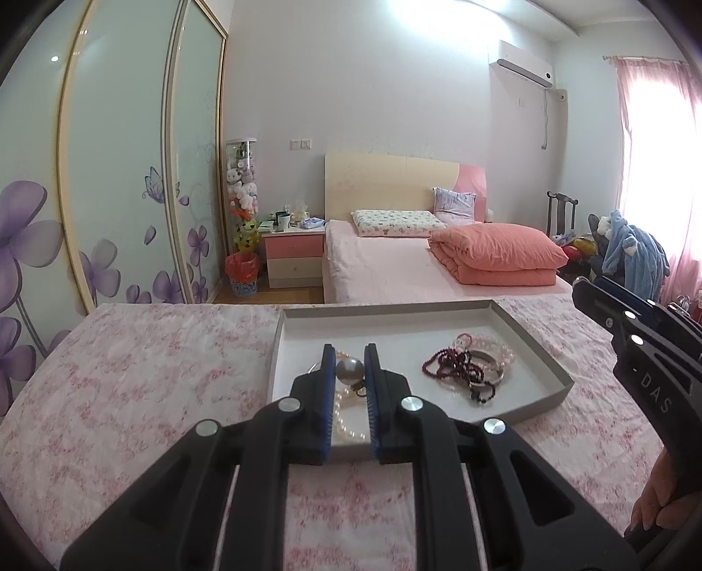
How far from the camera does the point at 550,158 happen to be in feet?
7.278

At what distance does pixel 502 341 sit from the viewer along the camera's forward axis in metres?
0.348

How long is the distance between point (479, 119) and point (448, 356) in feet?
8.644

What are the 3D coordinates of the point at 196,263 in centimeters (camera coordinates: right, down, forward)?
(-104.7, -15.4, 162.1)

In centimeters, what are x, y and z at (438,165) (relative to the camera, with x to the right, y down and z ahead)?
(77.0, -105.4, 211.9)

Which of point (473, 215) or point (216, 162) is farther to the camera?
point (473, 215)

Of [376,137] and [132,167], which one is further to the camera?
[376,137]

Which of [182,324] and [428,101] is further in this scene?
[428,101]

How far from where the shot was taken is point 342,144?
2.022 metres

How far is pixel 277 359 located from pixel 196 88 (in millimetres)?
1986

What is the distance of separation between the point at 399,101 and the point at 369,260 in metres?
1.542

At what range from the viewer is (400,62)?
5.706ft

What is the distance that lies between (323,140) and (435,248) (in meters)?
1.277

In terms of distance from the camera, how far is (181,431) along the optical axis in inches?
7.79

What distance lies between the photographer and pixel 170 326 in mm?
356

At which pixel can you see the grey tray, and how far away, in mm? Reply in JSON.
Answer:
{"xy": [518, 328], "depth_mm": 331}

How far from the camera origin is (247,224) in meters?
1.995

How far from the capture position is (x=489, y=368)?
284 millimetres
